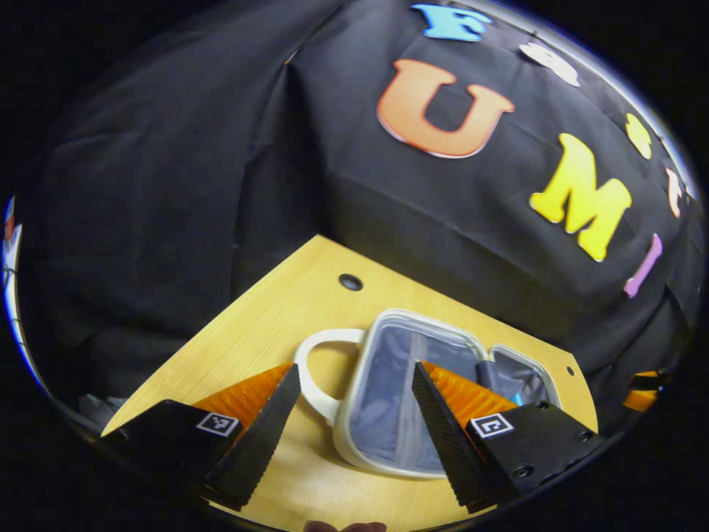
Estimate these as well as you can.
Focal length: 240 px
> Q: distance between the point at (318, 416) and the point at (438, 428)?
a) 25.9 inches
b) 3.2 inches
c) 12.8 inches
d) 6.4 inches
d)
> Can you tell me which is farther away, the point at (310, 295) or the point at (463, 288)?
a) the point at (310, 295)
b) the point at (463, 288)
b)
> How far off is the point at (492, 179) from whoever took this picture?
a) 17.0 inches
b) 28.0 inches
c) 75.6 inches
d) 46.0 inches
a)
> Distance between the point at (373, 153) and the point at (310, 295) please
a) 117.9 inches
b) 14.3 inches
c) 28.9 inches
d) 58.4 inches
b)
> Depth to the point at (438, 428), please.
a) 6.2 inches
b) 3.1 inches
b)
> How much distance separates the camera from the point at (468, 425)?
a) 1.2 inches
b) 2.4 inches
b)
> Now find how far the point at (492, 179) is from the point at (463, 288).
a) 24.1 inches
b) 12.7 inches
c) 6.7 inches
b)
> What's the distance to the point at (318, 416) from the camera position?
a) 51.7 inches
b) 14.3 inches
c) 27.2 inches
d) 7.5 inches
d)
